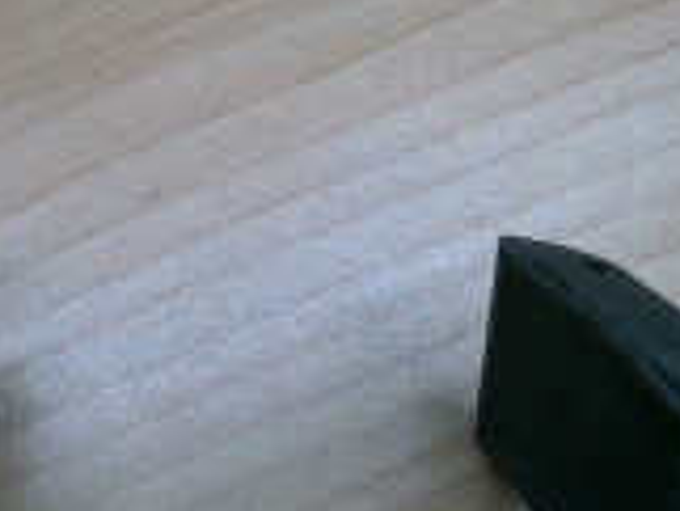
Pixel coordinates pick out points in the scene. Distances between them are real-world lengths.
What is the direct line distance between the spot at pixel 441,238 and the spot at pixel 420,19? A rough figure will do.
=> Somewhere around 39 millimetres.
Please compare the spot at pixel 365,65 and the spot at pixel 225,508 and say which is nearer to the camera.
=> The spot at pixel 225,508 is closest.
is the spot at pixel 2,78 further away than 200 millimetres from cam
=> no
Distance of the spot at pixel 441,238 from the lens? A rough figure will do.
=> Maybe 125 millimetres.
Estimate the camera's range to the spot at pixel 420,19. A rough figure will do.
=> Looks like 145 millimetres.
